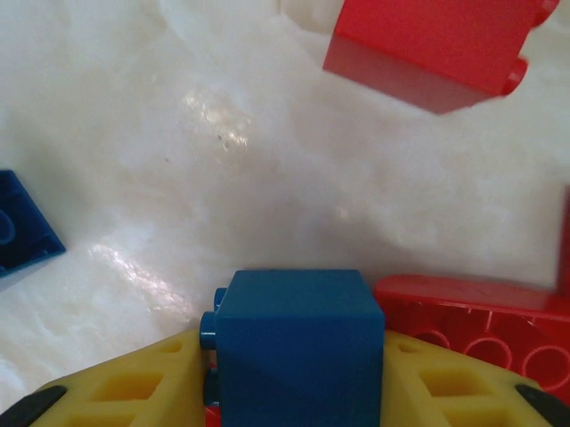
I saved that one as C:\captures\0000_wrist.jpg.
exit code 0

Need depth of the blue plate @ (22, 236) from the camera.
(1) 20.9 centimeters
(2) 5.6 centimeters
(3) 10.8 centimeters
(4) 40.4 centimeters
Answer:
3
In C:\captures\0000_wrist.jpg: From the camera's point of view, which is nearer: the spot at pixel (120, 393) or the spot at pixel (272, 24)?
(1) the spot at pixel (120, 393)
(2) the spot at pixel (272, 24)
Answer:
1
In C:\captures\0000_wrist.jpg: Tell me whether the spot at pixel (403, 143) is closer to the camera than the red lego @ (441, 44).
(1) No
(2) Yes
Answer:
1
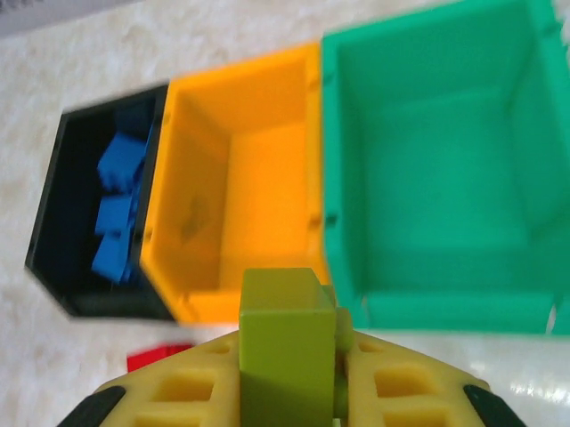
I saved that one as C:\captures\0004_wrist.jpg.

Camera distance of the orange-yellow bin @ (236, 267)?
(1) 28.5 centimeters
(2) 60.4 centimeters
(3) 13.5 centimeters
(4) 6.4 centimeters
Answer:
1
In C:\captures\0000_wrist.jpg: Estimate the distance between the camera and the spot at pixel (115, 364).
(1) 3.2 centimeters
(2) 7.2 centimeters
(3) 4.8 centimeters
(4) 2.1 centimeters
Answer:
2
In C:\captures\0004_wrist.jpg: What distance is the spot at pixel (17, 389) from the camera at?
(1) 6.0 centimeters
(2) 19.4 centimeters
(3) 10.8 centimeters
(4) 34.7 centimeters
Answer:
4
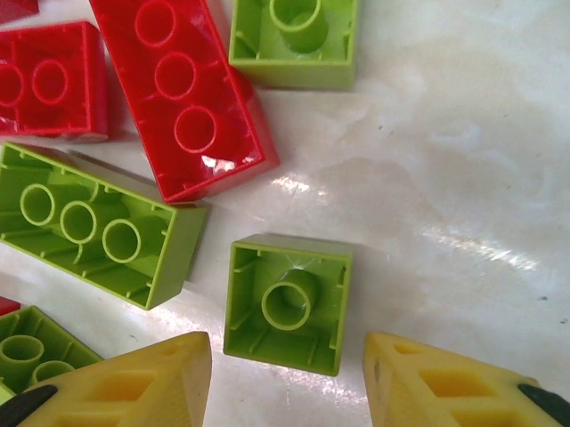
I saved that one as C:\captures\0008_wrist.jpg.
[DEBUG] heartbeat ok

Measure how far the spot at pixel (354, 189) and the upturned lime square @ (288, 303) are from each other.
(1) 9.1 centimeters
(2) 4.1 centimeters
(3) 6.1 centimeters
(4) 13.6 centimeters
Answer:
2
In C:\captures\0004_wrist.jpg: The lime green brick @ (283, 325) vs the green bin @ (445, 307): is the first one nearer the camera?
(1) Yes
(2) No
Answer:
1
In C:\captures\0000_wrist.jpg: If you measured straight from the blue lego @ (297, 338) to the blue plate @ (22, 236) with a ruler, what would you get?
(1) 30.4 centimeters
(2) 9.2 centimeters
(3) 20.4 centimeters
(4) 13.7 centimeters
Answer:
2
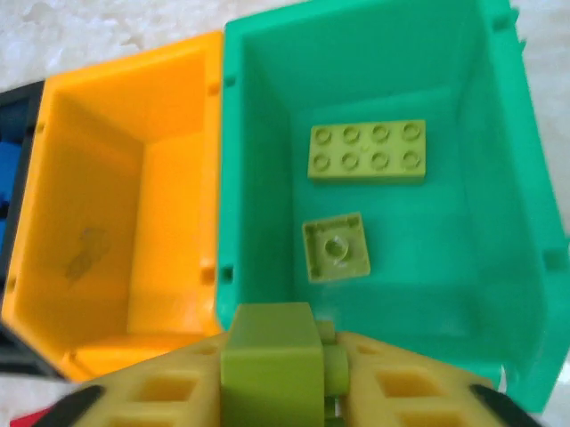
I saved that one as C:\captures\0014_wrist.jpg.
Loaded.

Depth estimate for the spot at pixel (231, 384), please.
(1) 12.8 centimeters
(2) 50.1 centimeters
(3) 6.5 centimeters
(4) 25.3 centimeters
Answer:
3
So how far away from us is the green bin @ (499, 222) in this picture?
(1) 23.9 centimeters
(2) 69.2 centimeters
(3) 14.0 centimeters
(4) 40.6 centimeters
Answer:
3
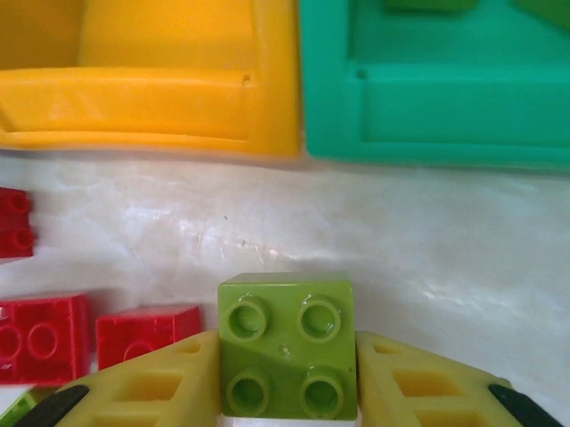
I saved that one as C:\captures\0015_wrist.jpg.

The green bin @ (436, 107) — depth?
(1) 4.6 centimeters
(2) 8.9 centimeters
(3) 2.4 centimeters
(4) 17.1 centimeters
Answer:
2
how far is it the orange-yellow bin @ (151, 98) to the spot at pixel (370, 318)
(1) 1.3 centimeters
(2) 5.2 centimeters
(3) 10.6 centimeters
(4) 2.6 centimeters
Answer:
3
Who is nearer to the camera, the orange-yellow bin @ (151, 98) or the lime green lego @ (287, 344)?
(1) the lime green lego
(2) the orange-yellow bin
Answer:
1
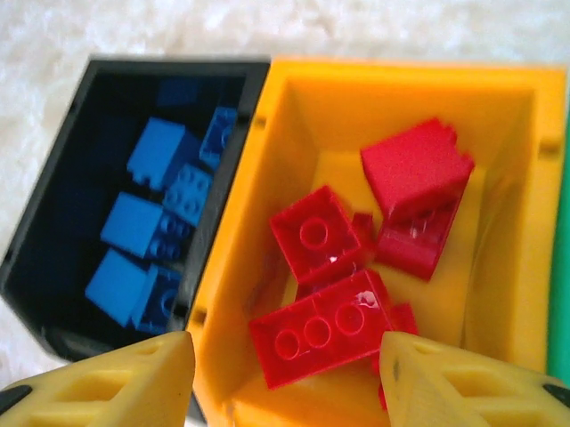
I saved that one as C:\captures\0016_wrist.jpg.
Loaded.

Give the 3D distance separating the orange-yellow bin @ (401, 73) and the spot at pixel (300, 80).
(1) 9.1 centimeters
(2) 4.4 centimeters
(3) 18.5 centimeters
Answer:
2
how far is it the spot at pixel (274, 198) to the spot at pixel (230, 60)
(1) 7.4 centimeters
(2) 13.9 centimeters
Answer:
1
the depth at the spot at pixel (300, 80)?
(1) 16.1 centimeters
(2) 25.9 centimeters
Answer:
1
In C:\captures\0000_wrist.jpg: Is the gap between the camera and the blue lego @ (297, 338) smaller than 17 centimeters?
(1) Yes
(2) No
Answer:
1
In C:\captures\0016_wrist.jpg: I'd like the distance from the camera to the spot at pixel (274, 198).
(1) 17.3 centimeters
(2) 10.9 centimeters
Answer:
1
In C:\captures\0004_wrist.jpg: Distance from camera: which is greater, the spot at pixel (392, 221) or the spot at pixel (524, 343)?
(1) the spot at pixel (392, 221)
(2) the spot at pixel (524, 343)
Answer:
1
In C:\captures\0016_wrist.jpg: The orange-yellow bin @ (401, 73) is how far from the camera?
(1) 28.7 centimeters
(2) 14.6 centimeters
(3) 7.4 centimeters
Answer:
2
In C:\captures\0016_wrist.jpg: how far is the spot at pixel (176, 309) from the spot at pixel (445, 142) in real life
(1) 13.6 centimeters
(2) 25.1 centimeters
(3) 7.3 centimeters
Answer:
1
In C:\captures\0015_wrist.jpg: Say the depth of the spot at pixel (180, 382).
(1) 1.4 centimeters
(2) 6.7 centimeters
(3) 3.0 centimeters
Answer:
2
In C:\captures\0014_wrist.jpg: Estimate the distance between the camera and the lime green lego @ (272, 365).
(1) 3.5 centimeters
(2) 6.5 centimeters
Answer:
2
